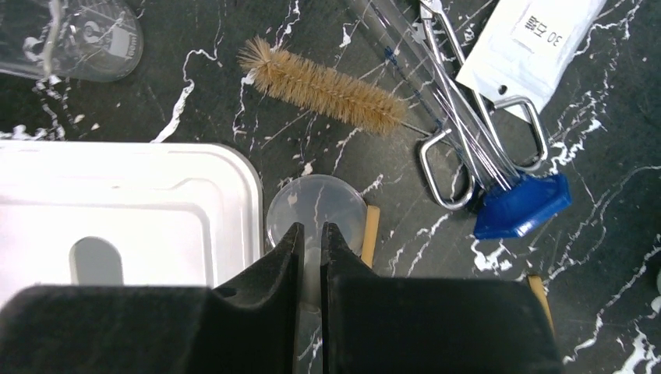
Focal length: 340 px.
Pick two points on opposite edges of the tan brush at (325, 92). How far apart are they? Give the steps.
True size ≈ 12.6 cm
Endpoints: (237, 55), (425, 134)
Size in the image = √((425 - 237)² + (134 - 55)²) = 204 px
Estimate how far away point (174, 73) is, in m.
0.211
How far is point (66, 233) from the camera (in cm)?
22.0
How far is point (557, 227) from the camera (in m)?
0.217
